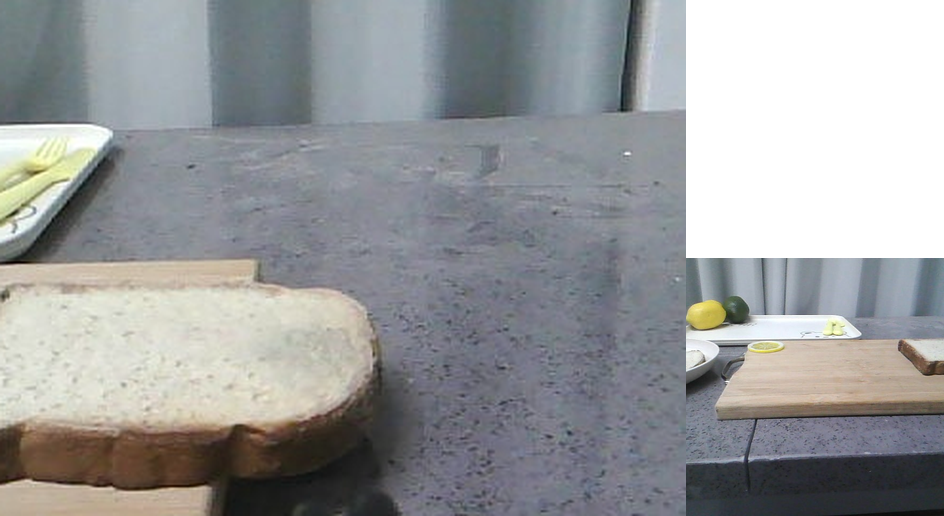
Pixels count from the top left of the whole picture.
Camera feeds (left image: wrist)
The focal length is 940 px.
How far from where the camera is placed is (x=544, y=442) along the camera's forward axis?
303 mm

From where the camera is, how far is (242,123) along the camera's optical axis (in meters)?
0.78

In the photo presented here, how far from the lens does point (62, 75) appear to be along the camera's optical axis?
79.7 centimetres

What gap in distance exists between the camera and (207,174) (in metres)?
0.62

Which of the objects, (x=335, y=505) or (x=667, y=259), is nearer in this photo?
(x=335, y=505)

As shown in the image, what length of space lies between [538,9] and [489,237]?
0.35 meters

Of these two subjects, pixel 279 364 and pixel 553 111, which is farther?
pixel 553 111

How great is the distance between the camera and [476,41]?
0.78 meters

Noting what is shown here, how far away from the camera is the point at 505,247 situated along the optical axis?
47.7cm

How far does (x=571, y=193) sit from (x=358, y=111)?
0.28 m

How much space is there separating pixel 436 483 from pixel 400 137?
453 mm

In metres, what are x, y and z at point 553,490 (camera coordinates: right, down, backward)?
(0.063, 0.069, -0.278)

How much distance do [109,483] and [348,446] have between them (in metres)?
0.07

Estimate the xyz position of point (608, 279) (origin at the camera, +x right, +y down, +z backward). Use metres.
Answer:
(0.121, 0.010, -0.432)

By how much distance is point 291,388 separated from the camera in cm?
27.5

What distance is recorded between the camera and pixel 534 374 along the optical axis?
34.9 centimetres

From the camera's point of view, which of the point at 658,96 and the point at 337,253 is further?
the point at 658,96

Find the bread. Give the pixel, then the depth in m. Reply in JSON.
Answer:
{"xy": [141, 377], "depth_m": 0.282}
